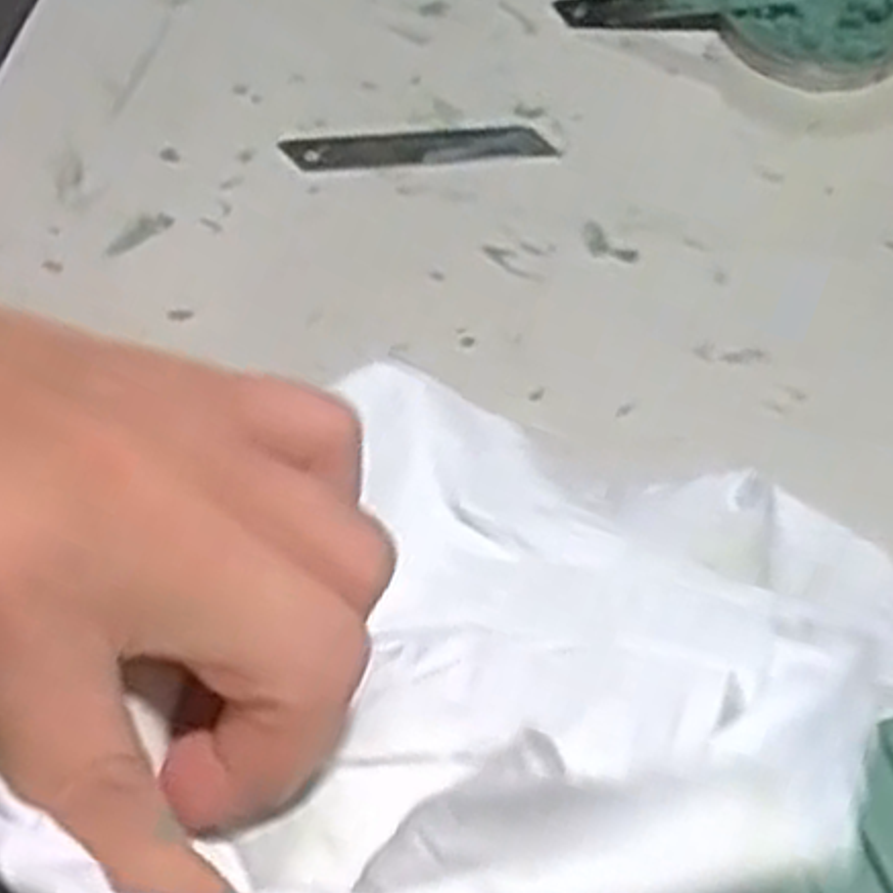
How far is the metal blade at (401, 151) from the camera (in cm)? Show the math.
Endpoints: (286, 157), (548, 140)
Real size: about 10.0 cm
Size in the image = sqrt((548 - 286)^2 + (157 - 140)^2) = 263 px
Focal length: about 1530 px
Depth = focal length * real size / size in the image = 1530 * 10.0 / 263 = 58.2 cm
